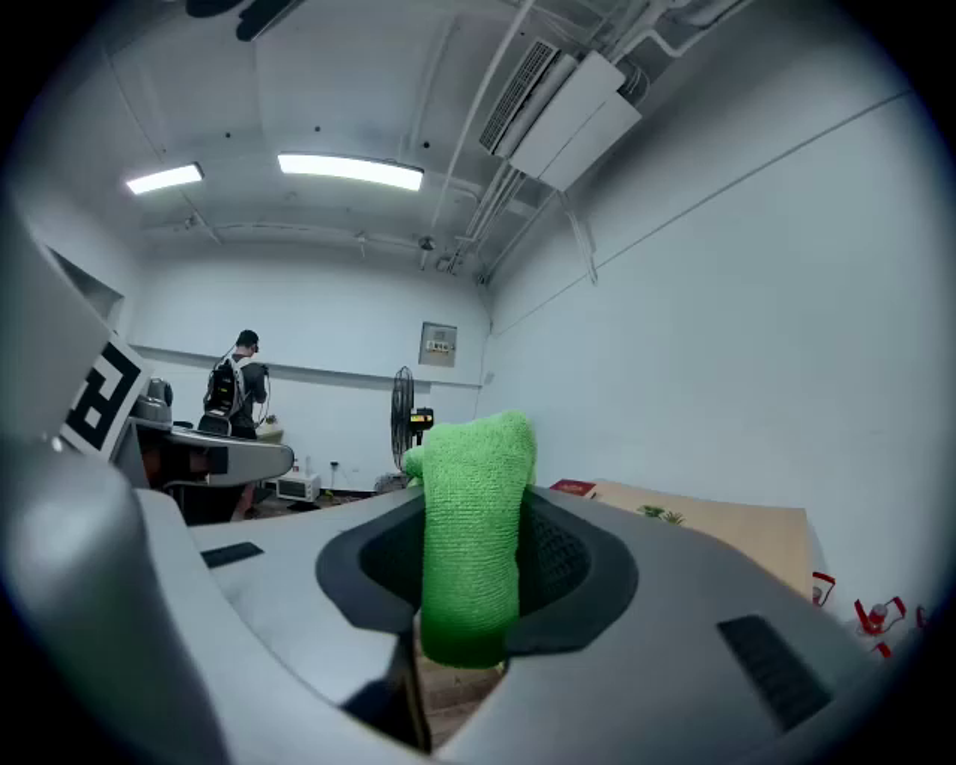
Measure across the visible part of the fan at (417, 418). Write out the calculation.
True size ≈ 31.3 cm
Edge pixels: (392, 418), (433, 418)
Apparent size = 433 - 392 = 41 px
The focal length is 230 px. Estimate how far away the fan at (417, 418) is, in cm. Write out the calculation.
Distance = focal length · true size / apparent size = 230 · 31.3 / 41 = 175.6 cm
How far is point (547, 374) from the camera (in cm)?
187.6
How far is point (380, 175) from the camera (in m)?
1.37
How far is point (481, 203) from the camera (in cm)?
196.4
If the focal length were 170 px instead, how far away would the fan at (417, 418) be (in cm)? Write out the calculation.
Distance = focal length · true size / apparent size = 170 · 31.3 / 41 = 129.8 cm
